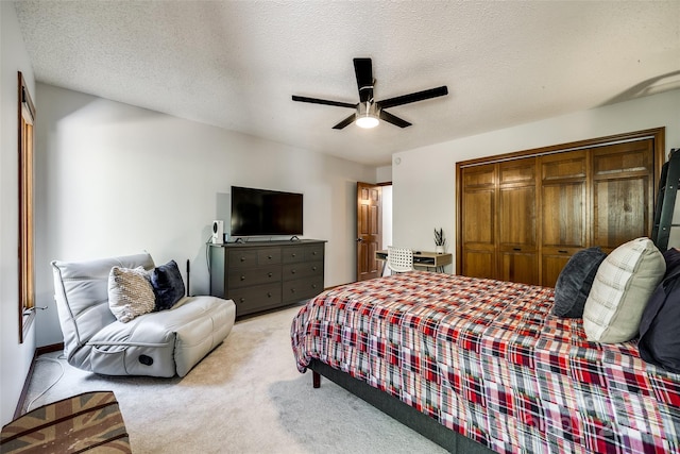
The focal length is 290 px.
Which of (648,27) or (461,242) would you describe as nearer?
(648,27)

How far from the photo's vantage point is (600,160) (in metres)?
3.22

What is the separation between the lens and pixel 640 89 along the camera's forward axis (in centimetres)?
279

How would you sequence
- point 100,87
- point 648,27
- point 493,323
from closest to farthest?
point 493,323, point 648,27, point 100,87

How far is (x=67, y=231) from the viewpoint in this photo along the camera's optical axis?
279 centimetres

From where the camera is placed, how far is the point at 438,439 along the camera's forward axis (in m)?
1.42

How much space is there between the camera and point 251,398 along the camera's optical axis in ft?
6.57

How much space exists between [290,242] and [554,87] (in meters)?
3.43

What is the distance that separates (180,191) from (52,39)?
1731mm

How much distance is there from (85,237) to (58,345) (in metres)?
1.04

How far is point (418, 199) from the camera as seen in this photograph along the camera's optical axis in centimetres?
484

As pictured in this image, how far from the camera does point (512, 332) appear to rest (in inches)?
53.3

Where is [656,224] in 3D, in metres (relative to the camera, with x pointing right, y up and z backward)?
(2.60, 0.02, -2.36)

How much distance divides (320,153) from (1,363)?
4414mm

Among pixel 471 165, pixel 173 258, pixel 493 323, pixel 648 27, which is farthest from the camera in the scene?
pixel 471 165

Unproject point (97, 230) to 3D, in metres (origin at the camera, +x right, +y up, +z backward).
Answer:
(-2.49, -0.03, -2.95)

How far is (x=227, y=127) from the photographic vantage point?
12.7 ft

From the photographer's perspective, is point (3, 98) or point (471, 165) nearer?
point (3, 98)

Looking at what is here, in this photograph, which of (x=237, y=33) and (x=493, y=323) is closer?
(x=493, y=323)

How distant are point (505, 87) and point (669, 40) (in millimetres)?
1042

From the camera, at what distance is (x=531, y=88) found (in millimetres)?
2773

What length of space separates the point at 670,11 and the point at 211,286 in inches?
182

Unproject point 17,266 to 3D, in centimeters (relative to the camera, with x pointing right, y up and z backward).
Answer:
(-205, -25, -183)
